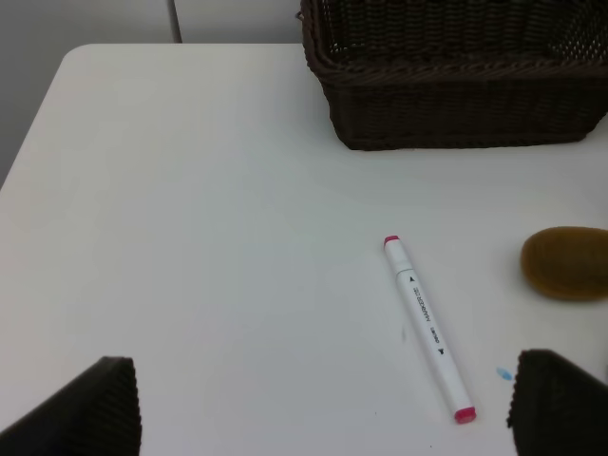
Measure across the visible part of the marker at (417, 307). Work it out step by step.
True size ≈ 15.3 cm
Opposite edges: (387, 238), (467, 422)
Size in pixels = √((467 − 387)² + (422 − 238)²) = 201 px
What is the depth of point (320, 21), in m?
0.556
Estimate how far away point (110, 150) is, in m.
0.556
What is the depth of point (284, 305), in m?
0.434
